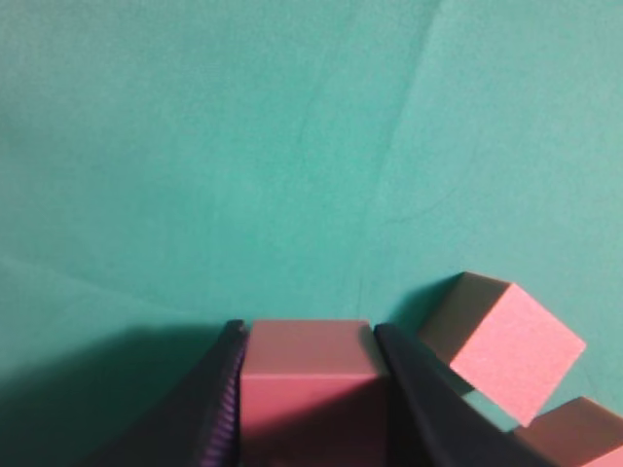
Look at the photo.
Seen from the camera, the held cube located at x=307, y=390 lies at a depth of 94 mm.
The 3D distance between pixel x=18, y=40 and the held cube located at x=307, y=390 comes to 144 mm.
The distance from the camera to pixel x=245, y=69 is 162 mm.
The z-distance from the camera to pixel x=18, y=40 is 155 mm.
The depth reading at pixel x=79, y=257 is 154 mm.
